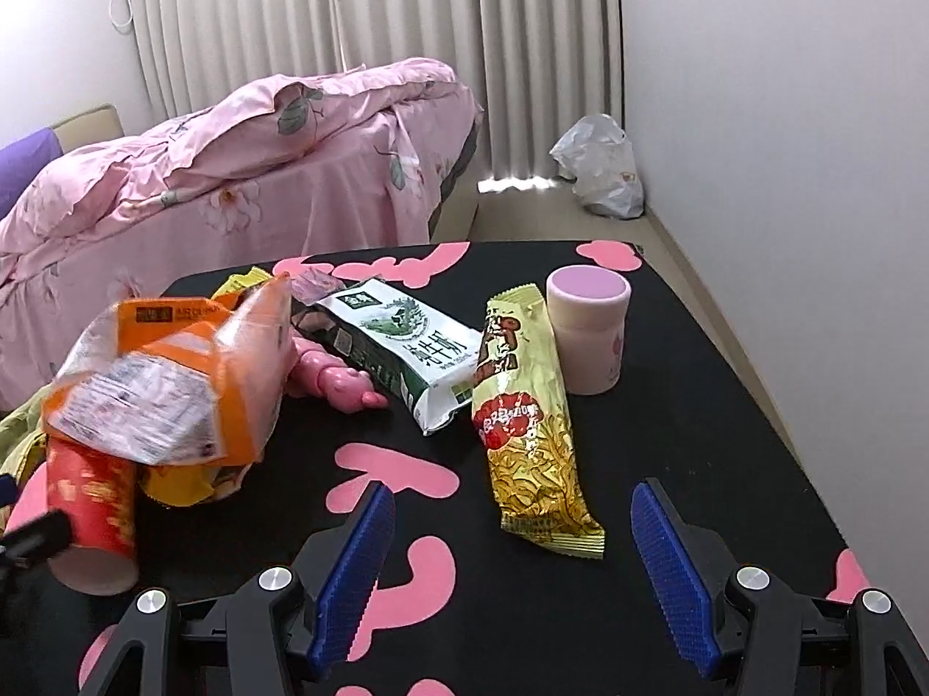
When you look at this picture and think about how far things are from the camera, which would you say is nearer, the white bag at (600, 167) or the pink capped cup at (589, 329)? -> The pink capped cup.
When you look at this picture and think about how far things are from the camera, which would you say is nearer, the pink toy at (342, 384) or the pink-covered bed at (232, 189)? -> The pink toy.
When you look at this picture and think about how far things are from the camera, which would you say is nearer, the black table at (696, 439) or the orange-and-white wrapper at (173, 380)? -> The orange-and-white wrapper.
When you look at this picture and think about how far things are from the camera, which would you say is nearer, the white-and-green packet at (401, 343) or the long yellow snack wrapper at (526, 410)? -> The long yellow snack wrapper.
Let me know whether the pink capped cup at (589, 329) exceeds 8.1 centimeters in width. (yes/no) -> No.
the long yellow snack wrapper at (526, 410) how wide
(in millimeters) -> ~44 millimeters.
